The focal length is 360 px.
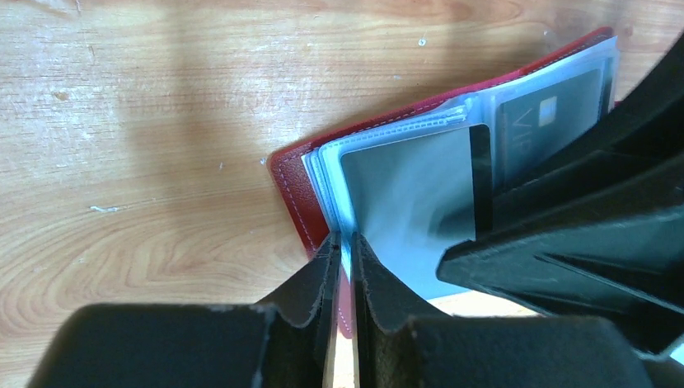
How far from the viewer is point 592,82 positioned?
0.144m

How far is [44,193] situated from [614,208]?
169 mm

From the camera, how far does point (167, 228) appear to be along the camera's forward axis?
0.123m

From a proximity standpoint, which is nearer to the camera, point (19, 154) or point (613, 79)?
point (19, 154)

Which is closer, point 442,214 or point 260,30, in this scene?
point 260,30

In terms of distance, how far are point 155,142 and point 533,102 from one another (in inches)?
5.55

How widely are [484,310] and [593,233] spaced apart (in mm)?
125

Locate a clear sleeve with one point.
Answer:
(404, 202)

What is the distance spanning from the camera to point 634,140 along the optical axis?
119 mm

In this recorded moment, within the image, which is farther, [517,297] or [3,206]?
[517,297]

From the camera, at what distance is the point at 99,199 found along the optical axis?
4.37 inches

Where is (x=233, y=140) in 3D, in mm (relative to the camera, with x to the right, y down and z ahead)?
(-37, -18, 122)

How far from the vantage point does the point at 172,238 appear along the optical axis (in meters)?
0.125

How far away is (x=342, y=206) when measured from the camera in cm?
14.1

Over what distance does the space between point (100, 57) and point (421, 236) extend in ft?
0.419

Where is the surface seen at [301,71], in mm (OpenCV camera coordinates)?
(-14, -42, 122)

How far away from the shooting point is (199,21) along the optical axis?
0.344 ft

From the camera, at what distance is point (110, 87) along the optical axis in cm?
10.2
